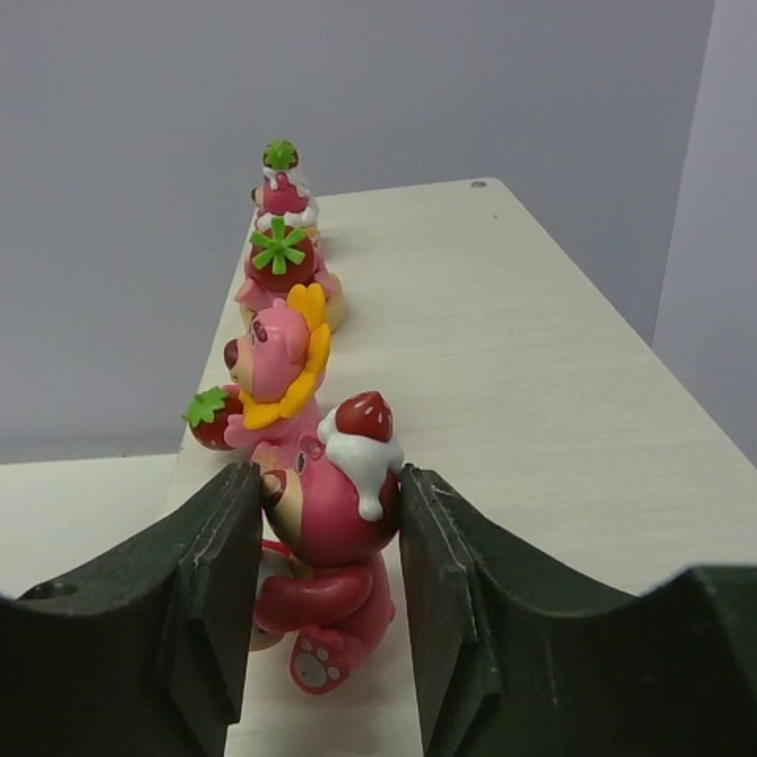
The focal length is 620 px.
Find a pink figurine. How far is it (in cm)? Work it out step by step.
Pixel: (331, 500)
Edges: (319, 693), (336, 408)
Size in pixels = √((336 − 319)² + (693 − 408)²) = 286 px
Actual size ≈ 5.9 cm
Distance = focal length × actual size ÷ size in pixels = 620 × 5.9 ÷ 286 = 12.8 cm
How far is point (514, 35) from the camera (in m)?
0.548
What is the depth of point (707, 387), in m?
0.596
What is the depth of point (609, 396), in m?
0.221
